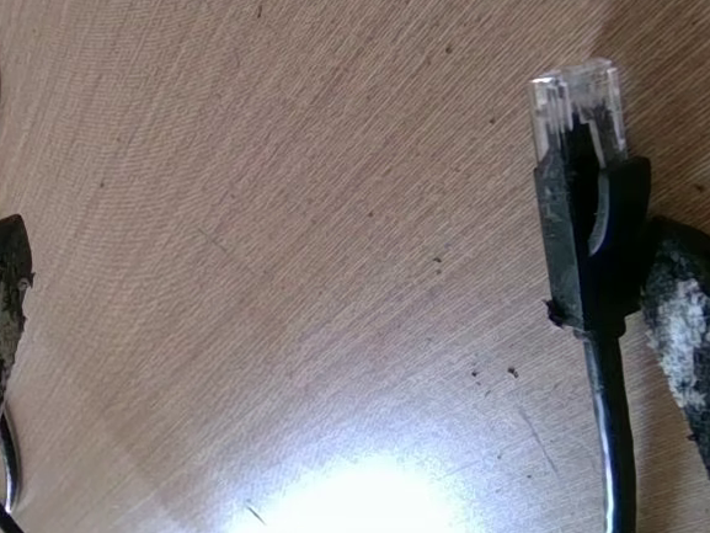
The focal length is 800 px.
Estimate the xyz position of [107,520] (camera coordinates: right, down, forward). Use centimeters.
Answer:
(-10.7, 10.9, 33.3)

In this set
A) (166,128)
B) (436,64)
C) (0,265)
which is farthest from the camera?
(166,128)

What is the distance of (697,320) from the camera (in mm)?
113

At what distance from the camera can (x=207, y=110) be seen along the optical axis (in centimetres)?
19.7

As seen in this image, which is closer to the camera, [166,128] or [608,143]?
[608,143]

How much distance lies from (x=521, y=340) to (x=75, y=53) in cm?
14.7

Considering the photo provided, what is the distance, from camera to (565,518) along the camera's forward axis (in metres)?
0.17

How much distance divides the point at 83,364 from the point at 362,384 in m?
0.14

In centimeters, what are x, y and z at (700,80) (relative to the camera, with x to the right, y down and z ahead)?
(5.1, -2.8, 12.6)

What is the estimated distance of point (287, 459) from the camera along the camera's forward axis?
0.23 metres

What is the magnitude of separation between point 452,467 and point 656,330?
2.91 inches

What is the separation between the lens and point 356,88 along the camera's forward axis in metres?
0.17

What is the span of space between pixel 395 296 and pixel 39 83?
5.37 inches

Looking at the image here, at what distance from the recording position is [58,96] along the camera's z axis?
23.4cm

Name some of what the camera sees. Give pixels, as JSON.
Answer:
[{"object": "ethernet cable", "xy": [587, 236]}]

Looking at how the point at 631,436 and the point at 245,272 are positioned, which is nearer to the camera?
the point at 631,436

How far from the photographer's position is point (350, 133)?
0.564 feet

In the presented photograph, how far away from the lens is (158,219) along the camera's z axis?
0.23 meters
